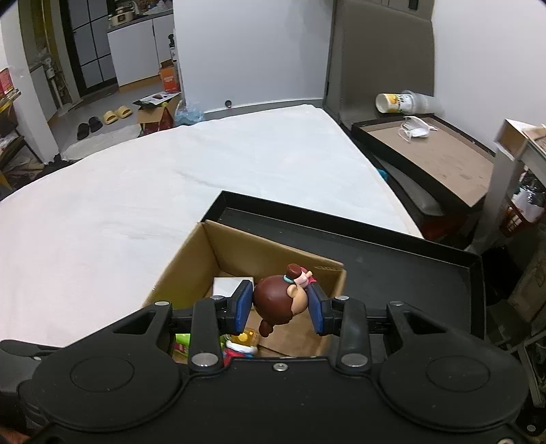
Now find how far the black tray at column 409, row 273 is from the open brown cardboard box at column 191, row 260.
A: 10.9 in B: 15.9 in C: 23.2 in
A
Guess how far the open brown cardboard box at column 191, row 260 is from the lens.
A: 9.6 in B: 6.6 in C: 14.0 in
A
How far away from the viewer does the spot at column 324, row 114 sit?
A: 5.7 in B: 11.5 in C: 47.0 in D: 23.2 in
D
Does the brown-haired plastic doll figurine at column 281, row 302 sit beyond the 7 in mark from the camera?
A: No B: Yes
A
